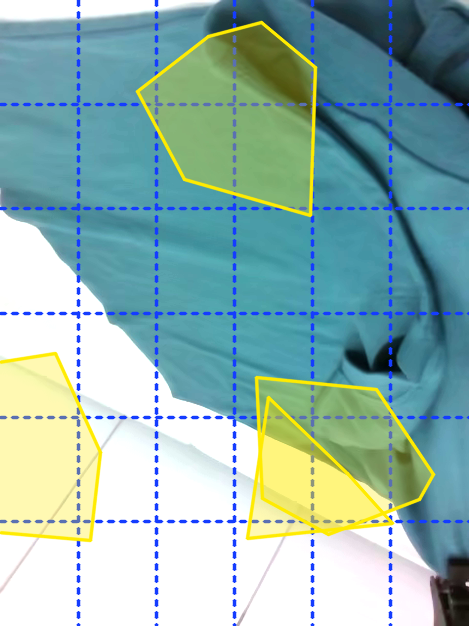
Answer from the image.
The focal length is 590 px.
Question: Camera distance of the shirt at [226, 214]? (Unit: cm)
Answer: 38.0 centimetres

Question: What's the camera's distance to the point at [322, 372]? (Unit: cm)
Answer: 48.5 centimetres

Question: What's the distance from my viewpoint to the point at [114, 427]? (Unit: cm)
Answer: 118.6 centimetres

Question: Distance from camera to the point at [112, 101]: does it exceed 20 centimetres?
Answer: Yes

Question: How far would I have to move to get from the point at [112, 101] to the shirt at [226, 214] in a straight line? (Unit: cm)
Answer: 9.5 centimetres

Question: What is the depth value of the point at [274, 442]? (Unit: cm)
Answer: 76.7 centimetres

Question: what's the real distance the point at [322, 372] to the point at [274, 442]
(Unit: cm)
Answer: 30.8 centimetres

